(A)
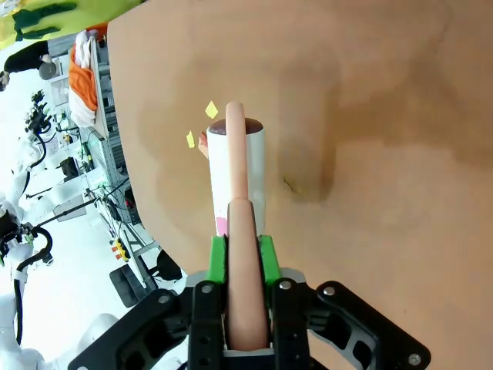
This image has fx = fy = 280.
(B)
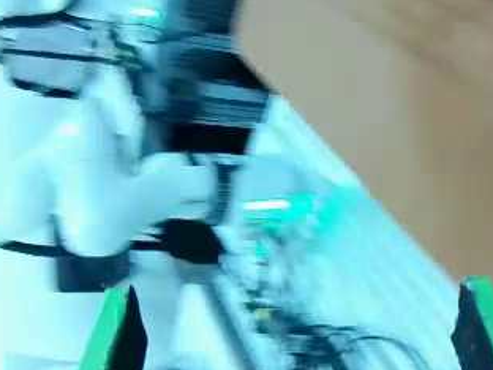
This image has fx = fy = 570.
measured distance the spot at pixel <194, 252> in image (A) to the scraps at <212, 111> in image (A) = 31 cm
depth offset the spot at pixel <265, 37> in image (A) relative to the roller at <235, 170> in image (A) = 6 cm
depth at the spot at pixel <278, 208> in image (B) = 96 cm
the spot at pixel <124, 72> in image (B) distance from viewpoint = 228 cm
